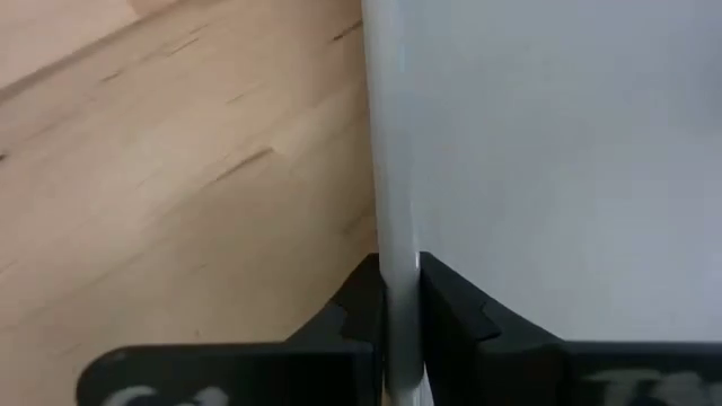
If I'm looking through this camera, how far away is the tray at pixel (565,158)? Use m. 0.118 metres
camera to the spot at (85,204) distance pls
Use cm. 8.3 centimetres
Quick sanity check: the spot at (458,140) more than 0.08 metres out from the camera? yes
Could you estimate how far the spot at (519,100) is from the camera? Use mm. 116 millimetres
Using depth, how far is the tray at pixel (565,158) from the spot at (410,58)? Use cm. 6.0 centimetres
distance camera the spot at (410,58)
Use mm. 108 millimetres
